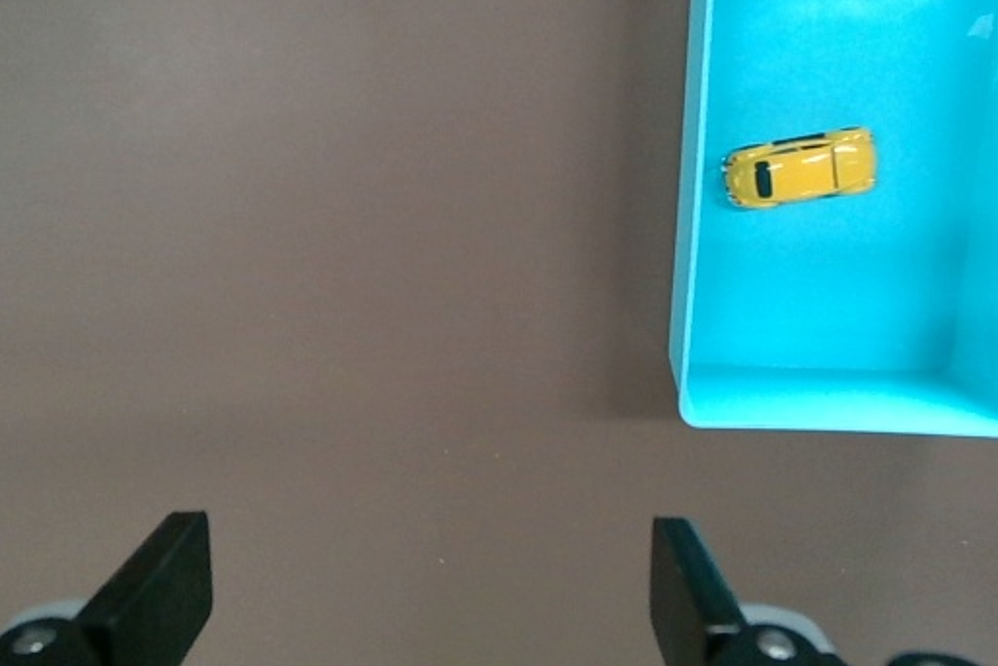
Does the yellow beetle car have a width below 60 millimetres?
yes
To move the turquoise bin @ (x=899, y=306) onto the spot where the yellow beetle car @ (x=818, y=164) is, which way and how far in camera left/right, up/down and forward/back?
left 85 millimetres, up 104 millimetres, back 48 millimetres
